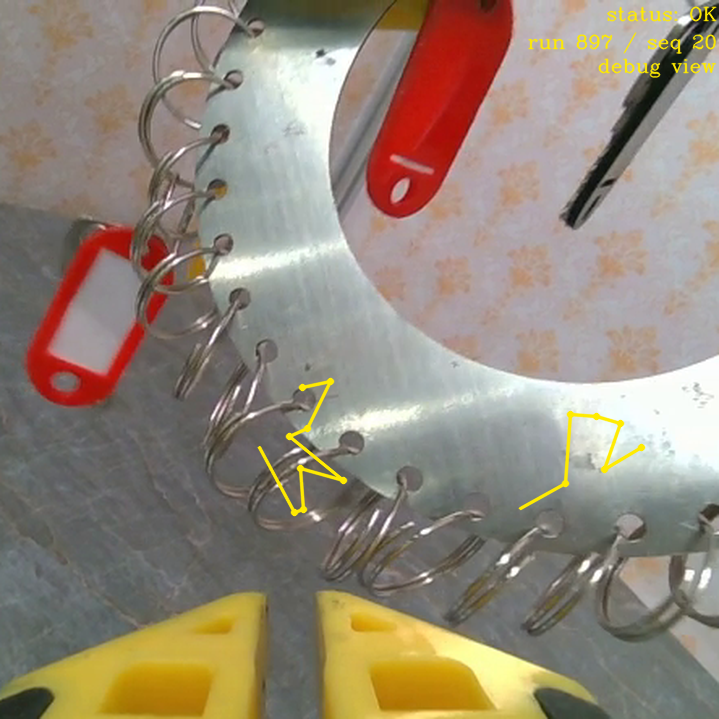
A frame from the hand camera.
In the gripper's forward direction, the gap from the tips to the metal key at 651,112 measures 6.4cm.
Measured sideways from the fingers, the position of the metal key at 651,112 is 6.9cm to the right.
